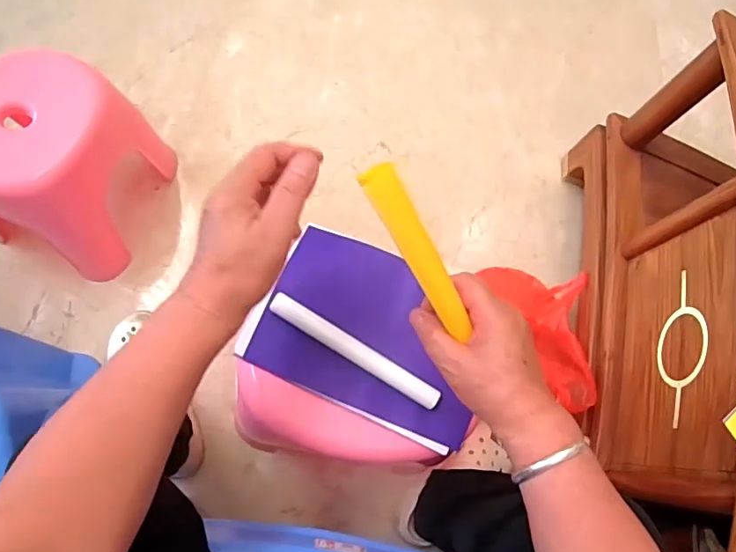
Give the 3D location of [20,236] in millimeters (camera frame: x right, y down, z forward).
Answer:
(-733, -115, 979)

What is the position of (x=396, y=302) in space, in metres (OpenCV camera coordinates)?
(0.032, 0.030, 0.598)

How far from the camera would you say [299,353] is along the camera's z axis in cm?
58.3

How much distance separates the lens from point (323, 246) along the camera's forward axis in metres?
0.627

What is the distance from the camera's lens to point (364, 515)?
0.819 m

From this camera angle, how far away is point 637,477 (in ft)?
1.941

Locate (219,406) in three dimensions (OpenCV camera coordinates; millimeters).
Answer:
(-247, 209, 852)

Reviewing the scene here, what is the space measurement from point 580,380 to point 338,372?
0.364m

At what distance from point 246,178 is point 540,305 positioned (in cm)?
60.8

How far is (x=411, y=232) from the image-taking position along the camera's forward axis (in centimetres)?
39.1

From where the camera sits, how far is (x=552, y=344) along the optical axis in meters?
0.799

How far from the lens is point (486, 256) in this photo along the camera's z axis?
3.231 ft

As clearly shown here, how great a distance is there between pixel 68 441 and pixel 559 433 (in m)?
0.332

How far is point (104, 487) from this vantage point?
0.891 ft

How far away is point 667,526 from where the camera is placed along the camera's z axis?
27.62 inches
